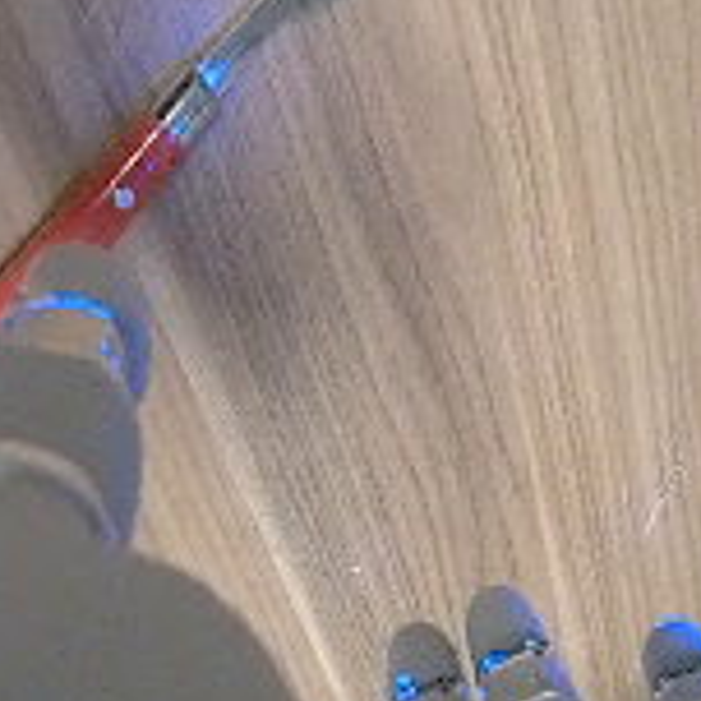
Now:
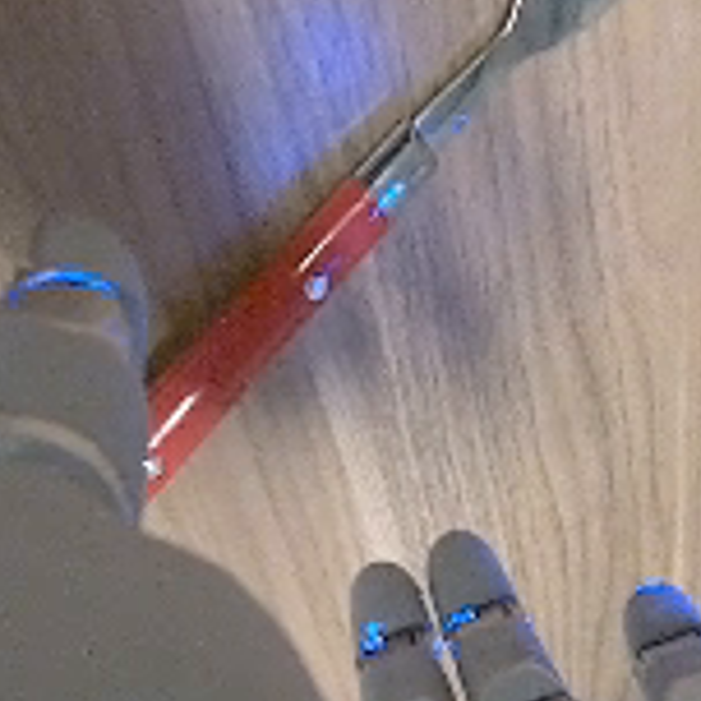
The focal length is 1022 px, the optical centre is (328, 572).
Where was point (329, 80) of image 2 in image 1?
[123, 32]
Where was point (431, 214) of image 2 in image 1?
[228, 153]
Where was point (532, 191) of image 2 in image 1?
[320, 139]
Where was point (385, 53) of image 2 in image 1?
[166, 11]
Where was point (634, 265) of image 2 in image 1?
[431, 214]
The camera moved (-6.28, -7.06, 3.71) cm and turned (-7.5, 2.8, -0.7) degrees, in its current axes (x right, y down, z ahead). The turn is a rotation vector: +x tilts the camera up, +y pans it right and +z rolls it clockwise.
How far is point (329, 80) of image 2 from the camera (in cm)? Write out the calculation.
Same point in image 1: (123, 32)
Lens distortion: small, but non-square pixels can throw off triangulation
Estimated depth ≈ 20.1 cm
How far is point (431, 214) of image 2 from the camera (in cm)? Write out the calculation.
Same point in image 1: (228, 153)
Lens distortion: small, but non-square pixels can throw off triangulation
Estimated depth ≈ 23.2 cm
